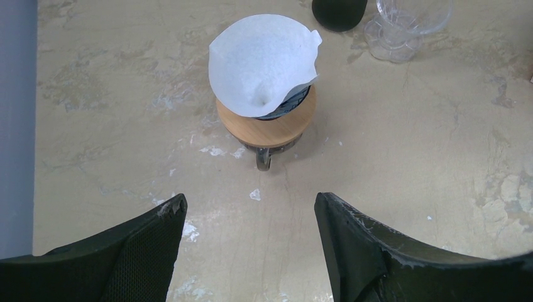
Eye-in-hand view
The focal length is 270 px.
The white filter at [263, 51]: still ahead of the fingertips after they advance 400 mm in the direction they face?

No.

